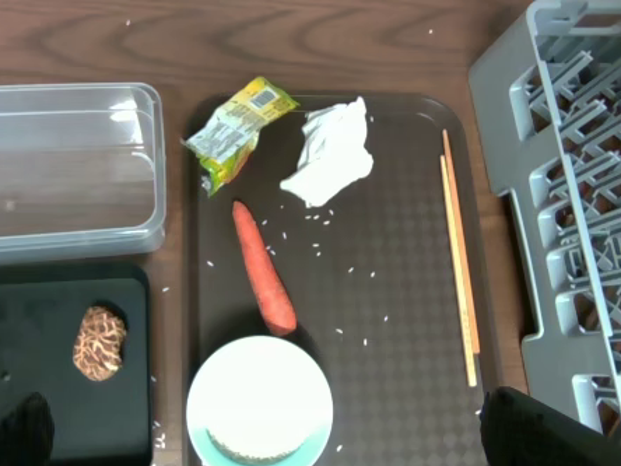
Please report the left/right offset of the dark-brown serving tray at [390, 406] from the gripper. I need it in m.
Right by 0.116 m.
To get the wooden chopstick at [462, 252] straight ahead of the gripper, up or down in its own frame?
Down.
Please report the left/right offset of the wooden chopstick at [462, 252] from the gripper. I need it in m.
Right by 0.201 m.
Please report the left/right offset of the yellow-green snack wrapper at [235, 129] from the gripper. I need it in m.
Left by 0.030 m.
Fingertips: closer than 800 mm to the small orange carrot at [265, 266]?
Yes.
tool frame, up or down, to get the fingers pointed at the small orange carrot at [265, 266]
Down.
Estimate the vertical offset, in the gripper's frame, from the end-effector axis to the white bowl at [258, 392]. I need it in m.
Down by 0.214 m.
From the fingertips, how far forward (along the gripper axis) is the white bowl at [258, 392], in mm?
234 mm.
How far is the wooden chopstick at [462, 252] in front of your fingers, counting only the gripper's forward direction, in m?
0.350 m.
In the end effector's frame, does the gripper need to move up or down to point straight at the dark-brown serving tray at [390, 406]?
Down.
